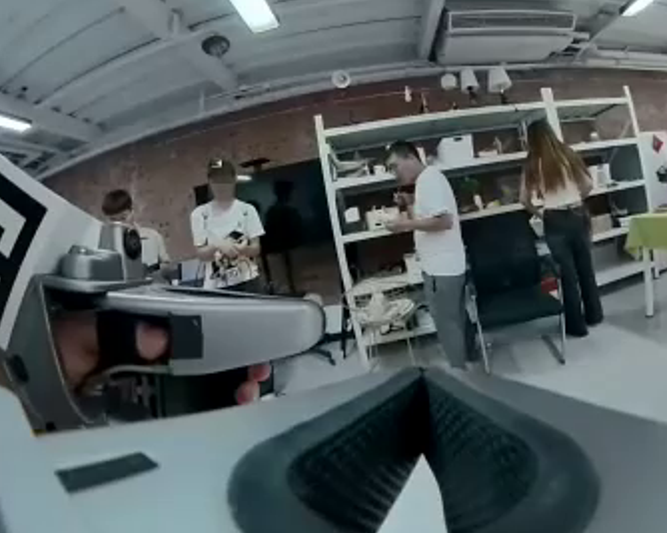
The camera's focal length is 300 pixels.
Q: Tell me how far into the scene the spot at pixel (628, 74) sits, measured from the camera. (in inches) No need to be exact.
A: approximately 83 inches
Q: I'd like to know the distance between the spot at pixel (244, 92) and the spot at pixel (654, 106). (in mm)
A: approximately 5073 millimeters
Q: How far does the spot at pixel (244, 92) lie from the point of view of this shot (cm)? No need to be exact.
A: approximately 293 centimeters
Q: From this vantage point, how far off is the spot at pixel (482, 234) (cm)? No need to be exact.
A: approximately 191 centimeters
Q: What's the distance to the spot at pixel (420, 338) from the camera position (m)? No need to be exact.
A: approximately 2.62 meters
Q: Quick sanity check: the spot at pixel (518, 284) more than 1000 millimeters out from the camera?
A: yep
